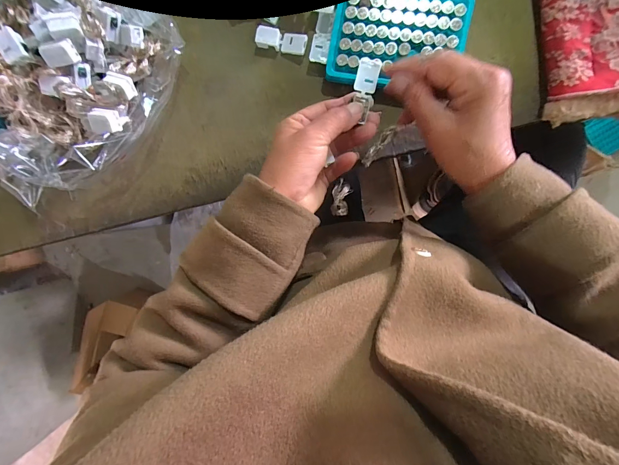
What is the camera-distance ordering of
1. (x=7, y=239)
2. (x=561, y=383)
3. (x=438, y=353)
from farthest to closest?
(x=7, y=239) → (x=438, y=353) → (x=561, y=383)

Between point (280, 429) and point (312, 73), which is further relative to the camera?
point (312, 73)

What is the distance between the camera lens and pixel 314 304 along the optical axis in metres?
0.19

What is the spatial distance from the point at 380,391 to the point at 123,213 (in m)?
0.34

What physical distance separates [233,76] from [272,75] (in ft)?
0.14

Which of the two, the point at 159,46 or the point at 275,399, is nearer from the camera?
the point at 275,399

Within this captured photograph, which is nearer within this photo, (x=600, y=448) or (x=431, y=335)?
(x=600, y=448)

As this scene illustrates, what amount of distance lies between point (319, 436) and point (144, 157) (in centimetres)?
33.6

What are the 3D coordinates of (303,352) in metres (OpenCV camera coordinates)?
(-0.004, 0.069, 0.175)

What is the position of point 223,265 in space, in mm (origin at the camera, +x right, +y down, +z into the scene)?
(-70, 27, 245)

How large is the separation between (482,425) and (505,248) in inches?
7.17

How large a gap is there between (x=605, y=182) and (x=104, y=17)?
1.31 m

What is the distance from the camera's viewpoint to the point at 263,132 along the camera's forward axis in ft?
1.11

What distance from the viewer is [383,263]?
25.5 centimetres

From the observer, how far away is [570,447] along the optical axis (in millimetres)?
96

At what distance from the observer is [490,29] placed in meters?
0.31

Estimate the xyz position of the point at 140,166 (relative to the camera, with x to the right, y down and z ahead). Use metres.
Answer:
(-0.197, -0.077, 0.352)

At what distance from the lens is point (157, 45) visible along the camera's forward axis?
1.042 ft

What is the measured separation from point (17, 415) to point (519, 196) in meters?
1.24

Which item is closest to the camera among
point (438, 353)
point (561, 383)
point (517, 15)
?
point (561, 383)

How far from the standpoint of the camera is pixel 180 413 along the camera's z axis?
137 millimetres

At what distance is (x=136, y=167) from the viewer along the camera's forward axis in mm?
353

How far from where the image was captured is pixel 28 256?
40.43 inches
